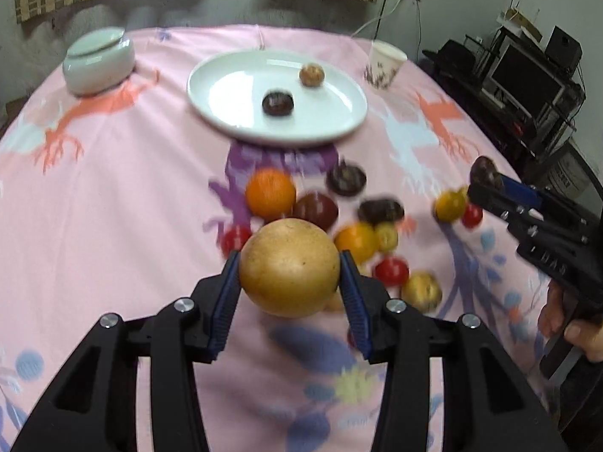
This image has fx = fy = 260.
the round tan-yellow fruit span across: 4.1 cm.
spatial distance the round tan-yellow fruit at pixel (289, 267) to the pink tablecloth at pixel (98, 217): 21.0 cm.
